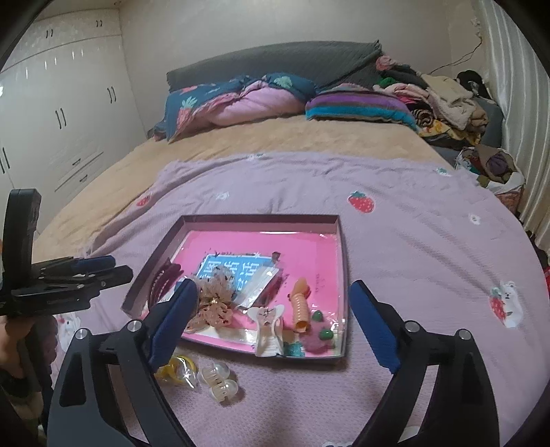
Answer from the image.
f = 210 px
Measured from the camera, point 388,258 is 28.6 cm away.
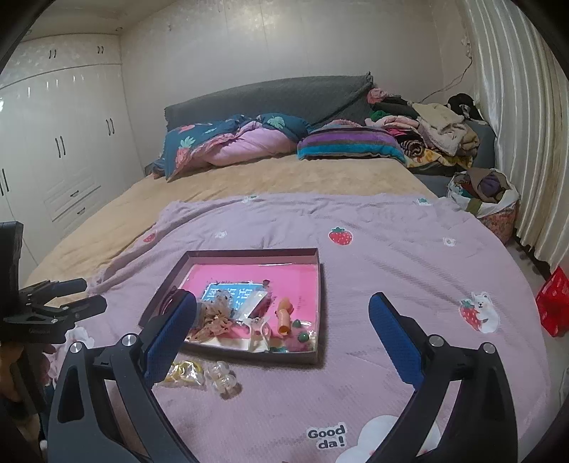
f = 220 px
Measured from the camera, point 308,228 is 55.4 cm away.
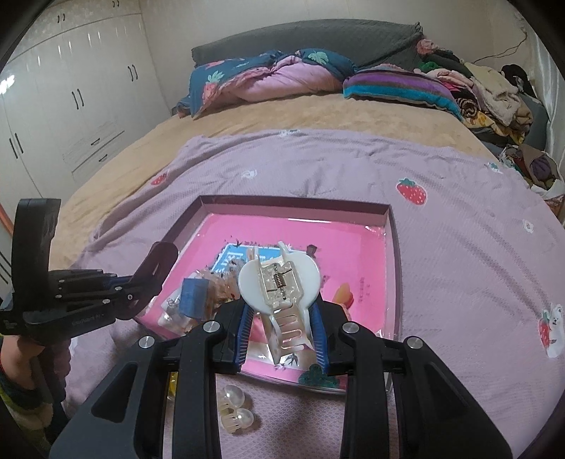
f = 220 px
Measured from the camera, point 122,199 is 51.3 cm away.
